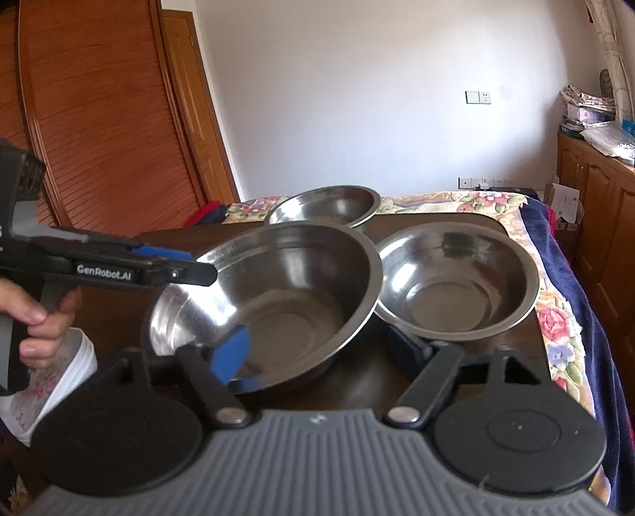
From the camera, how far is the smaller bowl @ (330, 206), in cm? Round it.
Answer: about 35cm
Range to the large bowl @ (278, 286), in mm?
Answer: about 212mm
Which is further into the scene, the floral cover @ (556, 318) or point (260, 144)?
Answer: point (260, 144)
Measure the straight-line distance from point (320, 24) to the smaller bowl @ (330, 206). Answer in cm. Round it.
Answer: about 193cm
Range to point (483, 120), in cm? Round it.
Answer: about 155cm
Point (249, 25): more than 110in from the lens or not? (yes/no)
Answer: no
